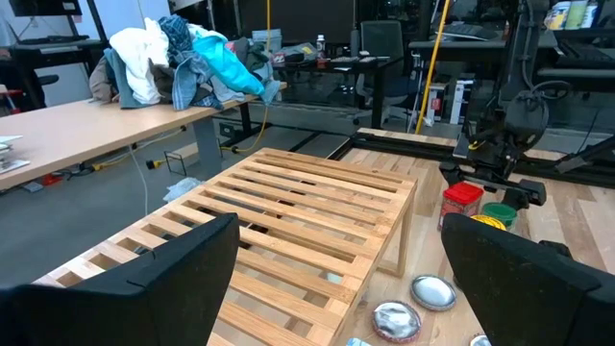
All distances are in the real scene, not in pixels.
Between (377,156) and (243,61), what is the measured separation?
838 mm

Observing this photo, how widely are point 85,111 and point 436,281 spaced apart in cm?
140.4

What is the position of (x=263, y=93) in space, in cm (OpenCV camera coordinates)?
(-21.6, -38.0, 143.9)

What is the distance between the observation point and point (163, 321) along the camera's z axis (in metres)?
0.063

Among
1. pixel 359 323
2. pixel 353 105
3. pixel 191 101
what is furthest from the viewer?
pixel 353 105

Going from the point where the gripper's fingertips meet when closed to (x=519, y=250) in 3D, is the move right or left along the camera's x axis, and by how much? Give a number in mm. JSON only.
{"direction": "right", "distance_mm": 40}

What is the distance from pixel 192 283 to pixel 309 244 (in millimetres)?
242

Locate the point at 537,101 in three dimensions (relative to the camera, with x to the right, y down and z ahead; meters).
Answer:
(0.376, -0.123, 0.509)

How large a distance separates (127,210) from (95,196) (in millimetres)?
392

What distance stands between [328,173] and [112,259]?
26.6 cm

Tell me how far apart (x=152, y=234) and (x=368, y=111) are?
10.011 ft

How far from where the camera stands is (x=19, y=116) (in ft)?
3.972

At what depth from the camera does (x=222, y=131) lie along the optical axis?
2982mm

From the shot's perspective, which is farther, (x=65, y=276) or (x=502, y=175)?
(x=502, y=175)

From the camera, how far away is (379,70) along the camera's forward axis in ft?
6.728

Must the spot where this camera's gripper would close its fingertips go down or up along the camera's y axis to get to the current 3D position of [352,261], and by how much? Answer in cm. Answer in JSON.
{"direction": "down", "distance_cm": 6.2}

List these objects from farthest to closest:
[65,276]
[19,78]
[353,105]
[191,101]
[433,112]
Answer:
1. [353,105]
2. [433,112]
3. [19,78]
4. [191,101]
5. [65,276]

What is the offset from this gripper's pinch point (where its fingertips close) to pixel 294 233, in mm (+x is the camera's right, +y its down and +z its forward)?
(-26, 39, 206)

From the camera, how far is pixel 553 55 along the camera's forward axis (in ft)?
3.016

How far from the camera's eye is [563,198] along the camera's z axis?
0.642 m

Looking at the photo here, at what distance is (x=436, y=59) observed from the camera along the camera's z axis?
3.559 feet

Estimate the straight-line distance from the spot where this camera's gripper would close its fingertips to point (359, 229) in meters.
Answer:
0.218

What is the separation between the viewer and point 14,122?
44.95 inches

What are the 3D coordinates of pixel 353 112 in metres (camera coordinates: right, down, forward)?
(0.452, -0.665, 3.296)

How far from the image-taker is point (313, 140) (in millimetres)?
2763

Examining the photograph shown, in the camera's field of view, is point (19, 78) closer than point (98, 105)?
No

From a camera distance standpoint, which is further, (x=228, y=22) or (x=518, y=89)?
(x=228, y=22)
